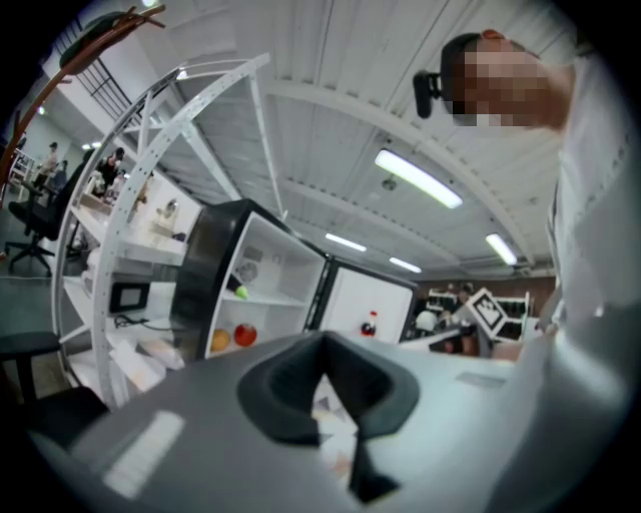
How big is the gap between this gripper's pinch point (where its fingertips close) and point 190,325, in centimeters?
38.3

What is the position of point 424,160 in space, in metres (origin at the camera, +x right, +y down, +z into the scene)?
(1.284, -1.215, 1.503)

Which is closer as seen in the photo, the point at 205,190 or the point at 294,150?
the point at 205,190

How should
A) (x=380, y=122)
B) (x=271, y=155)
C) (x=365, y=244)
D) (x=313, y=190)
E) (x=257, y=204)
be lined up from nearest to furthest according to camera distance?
(x=257, y=204)
(x=380, y=122)
(x=271, y=155)
(x=313, y=190)
(x=365, y=244)

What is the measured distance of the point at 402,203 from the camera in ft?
8.191

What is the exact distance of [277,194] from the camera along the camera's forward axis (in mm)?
1533

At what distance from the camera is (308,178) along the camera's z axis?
106.60 inches

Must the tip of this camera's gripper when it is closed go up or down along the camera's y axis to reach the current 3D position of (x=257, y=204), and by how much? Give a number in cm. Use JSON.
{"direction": "up", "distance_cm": 17.3}

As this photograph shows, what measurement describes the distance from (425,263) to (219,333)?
5677 millimetres

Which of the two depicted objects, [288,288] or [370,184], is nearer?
[288,288]

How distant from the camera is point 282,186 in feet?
9.624

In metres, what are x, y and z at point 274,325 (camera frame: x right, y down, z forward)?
(-0.215, 0.310, 0.631)

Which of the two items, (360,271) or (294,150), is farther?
(294,150)

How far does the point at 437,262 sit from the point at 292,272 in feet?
16.838

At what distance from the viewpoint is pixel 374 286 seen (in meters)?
0.592

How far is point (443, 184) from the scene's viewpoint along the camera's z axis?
53.09 inches

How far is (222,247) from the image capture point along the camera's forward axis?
286 millimetres

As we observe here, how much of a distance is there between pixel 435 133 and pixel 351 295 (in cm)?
190.1

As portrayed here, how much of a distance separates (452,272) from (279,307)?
5.809m

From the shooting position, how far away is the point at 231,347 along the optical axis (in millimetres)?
408

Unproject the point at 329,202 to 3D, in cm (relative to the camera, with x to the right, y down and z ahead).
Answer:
(13.6, -112.9, 304.6)

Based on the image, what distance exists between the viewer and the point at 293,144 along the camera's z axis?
77.37 inches

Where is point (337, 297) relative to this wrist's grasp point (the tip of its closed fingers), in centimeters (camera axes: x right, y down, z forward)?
(4.9, 10.6, 47.1)

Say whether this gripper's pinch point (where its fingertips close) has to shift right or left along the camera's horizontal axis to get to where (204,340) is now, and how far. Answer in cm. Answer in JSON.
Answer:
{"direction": "left", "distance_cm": 26.4}

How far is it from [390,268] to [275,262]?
578.9 cm

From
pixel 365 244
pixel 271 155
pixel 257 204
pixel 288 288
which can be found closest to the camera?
pixel 257 204

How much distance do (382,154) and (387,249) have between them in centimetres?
374.0
